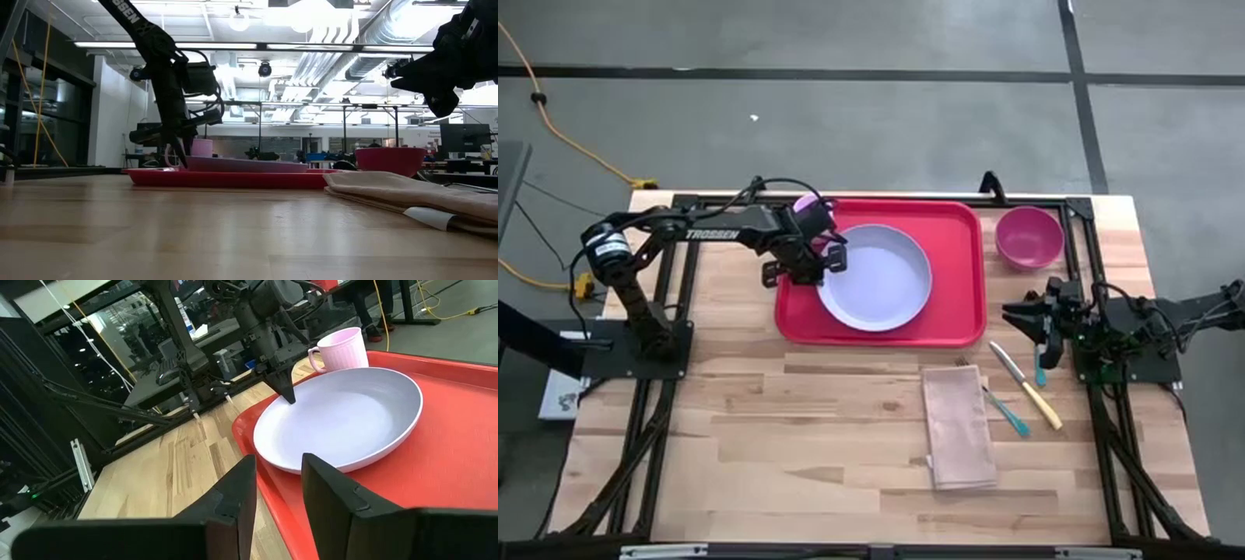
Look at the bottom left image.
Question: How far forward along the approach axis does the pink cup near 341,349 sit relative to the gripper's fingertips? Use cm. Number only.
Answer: 40.1

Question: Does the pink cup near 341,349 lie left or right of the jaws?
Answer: right

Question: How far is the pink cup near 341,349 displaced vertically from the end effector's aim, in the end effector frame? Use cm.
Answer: 1.4 up

